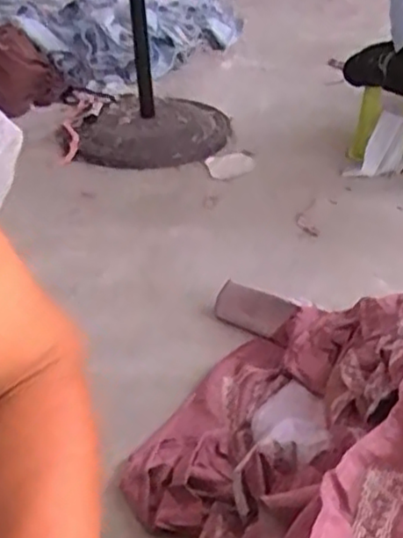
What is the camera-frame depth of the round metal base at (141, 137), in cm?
171.1
